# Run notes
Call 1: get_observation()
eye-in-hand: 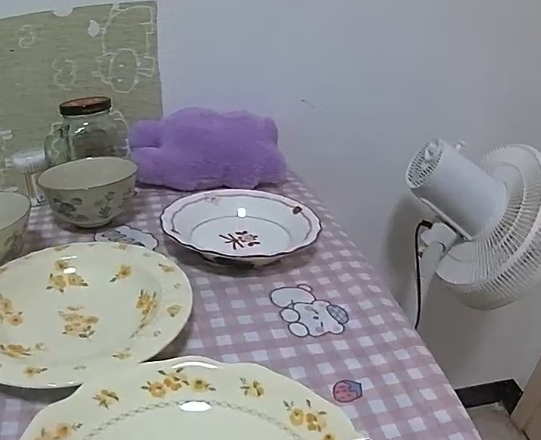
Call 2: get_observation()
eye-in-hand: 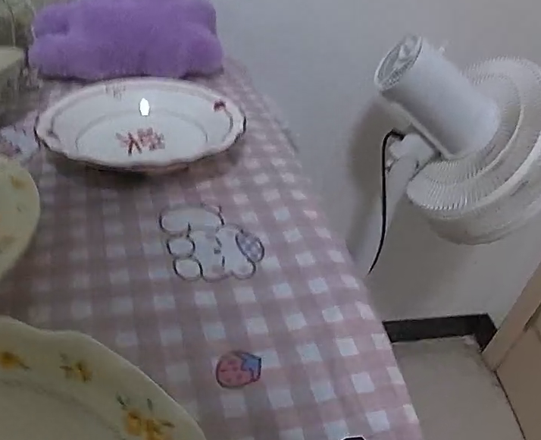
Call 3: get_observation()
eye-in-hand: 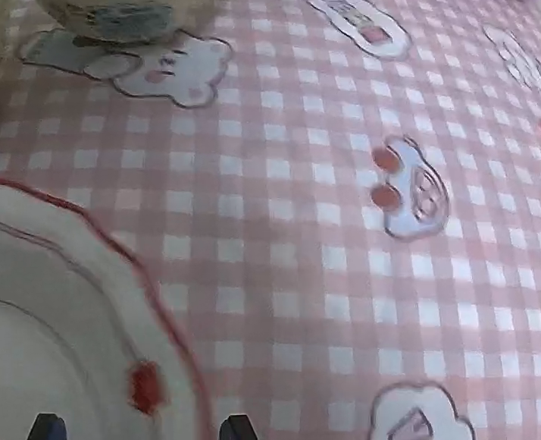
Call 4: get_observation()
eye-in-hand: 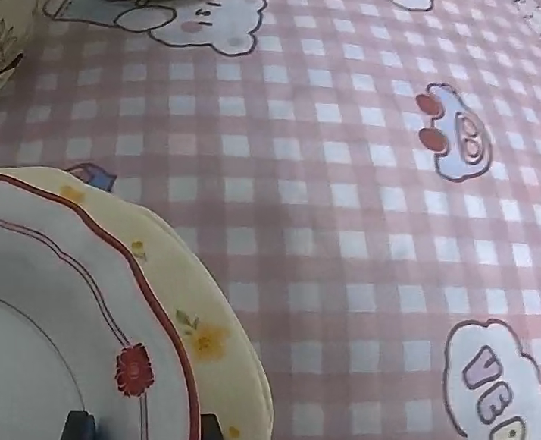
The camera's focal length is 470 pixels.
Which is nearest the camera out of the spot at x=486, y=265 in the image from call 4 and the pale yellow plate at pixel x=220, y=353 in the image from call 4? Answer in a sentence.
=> I'd say the pale yellow plate at pixel x=220, y=353 in the image from call 4.
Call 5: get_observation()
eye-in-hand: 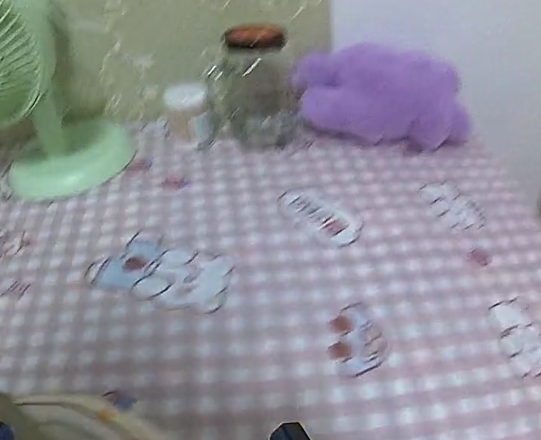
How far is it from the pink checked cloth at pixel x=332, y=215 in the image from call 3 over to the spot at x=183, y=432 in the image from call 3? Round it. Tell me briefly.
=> Roughly 14 centimetres.
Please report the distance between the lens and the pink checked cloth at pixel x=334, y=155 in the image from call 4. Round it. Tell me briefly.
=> About 22 centimetres from the camera.
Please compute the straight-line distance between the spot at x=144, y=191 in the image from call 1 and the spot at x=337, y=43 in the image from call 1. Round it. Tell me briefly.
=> Roughly 40 centimetres.
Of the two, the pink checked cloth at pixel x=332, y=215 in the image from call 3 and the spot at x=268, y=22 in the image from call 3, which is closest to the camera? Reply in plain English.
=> the pink checked cloth at pixel x=332, y=215 in the image from call 3
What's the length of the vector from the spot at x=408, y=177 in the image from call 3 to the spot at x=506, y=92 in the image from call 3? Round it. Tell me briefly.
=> Best guess: 15 centimetres.
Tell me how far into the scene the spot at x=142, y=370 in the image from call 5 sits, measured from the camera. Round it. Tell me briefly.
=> Around 33 centimetres.
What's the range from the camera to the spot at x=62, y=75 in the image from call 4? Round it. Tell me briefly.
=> 22 centimetres.
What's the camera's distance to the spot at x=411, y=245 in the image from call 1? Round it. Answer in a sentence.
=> The spot at x=411, y=245 in the image from call 1 sits about 94 centimetres away.
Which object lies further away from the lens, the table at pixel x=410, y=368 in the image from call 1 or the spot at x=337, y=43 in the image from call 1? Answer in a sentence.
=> That would be the spot at x=337, y=43 in the image from call 1.
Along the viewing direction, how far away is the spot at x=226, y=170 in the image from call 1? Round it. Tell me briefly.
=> Roughly 66 centimetres.
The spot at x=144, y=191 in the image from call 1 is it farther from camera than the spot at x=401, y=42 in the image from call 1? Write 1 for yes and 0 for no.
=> 0
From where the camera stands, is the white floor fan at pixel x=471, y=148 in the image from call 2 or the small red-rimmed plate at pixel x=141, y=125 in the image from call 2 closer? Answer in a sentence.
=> The small red-rimmed plate is in front.
